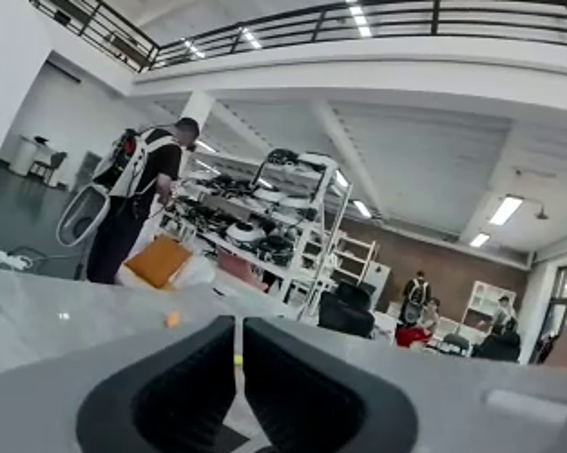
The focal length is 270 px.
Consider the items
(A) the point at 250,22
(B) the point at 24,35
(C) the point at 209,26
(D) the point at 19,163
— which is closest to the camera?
(B) the point at 24,35

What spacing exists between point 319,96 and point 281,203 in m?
1.107

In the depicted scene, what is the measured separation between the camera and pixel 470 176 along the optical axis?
129.90 inches

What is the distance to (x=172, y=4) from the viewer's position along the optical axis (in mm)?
4807

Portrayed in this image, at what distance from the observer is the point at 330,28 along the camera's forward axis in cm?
257.7

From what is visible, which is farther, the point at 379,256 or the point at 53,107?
the point at 379,256

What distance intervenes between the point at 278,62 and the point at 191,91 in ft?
4.807

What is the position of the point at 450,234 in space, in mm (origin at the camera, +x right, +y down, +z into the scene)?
(3728, 265, 5844)

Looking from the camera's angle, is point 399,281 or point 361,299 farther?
point 399,281

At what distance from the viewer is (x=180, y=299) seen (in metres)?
0.698

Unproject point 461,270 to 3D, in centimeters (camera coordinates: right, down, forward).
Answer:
(374.8, 101.4, 547.4)

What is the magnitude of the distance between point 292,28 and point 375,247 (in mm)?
4950

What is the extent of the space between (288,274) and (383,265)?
4.611 m

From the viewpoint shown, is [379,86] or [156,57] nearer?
[379,86]

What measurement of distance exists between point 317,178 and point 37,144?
5441mm

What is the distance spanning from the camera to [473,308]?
207.94 inches

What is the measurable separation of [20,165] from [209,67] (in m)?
4.309

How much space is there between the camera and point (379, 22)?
2270 millimetres

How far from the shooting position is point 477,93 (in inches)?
63.76

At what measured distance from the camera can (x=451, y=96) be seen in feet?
5.730

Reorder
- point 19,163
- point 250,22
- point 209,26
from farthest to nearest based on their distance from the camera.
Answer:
point 209,26 > point 19,163 > point 250,22

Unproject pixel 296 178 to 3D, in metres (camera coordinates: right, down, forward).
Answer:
(0.125, -0.452, 2.561)

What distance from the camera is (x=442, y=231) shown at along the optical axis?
19.482 feet
